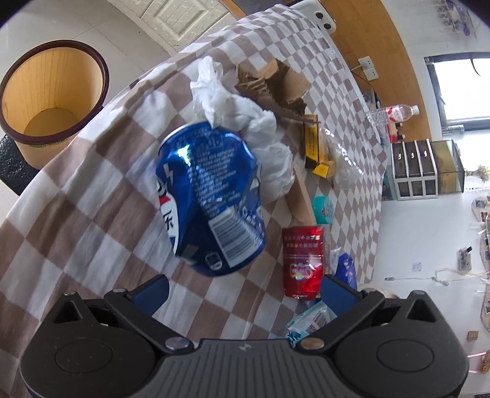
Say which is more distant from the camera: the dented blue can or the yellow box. yellow box
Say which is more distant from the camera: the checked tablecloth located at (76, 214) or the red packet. red packet
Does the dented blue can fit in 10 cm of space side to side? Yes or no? yes
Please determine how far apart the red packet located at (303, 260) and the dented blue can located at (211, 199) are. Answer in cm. 16.0
